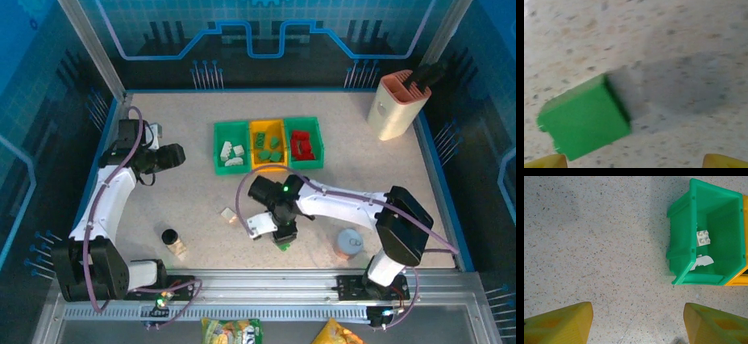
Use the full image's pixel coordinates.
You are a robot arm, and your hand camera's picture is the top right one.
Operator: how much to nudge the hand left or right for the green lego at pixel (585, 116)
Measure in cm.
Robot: Something like 2.4 cm to the left.
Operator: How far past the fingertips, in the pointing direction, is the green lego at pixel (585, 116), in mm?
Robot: 42 mm forward.
